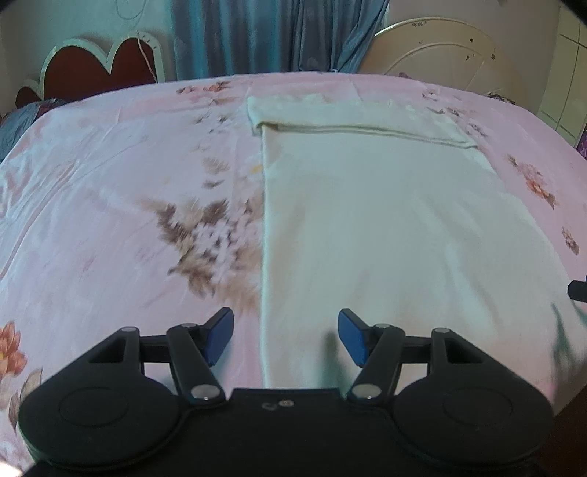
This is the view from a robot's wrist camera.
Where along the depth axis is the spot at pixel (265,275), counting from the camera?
20.6 centimetres, roughly.
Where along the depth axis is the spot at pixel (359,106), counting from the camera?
46.1 centimetres, roughly.
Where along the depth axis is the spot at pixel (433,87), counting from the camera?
63.7 centimetres, roughly.
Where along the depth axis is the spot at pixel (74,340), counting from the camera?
16.1 centimetres, roughly.
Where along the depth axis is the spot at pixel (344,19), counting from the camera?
122.9 centimetres, roughly.
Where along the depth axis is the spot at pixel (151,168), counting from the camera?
31.5 centimetres, roughly.
